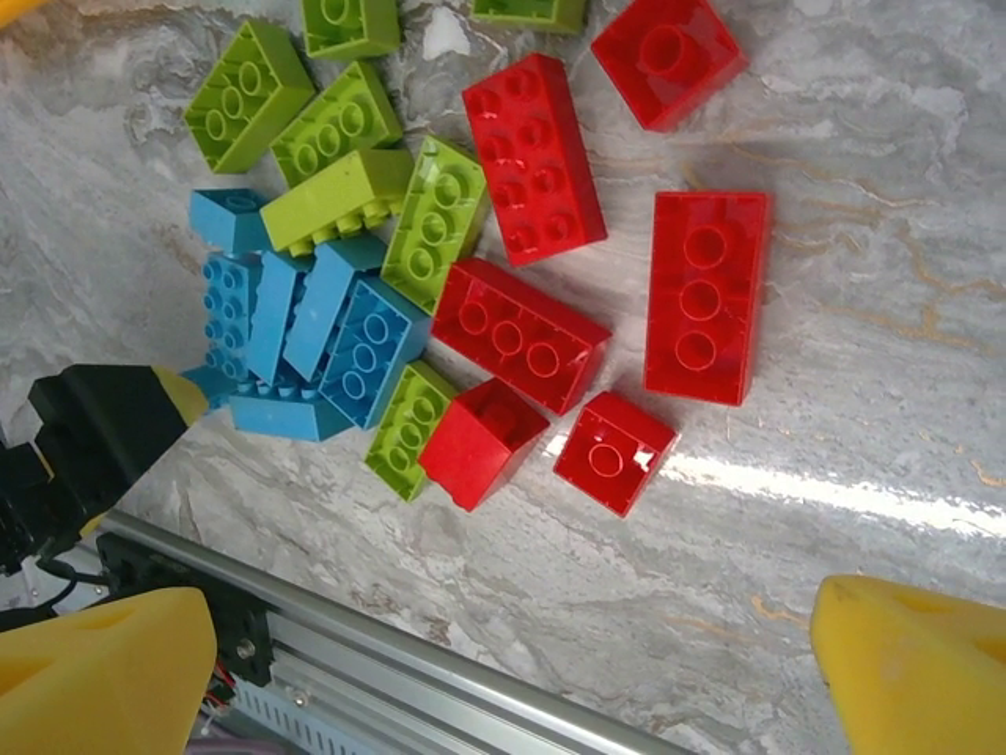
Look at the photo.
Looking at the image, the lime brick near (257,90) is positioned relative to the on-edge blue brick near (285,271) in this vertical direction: up.
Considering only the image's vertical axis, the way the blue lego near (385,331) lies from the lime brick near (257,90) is down.
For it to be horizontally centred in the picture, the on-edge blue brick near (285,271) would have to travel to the right.
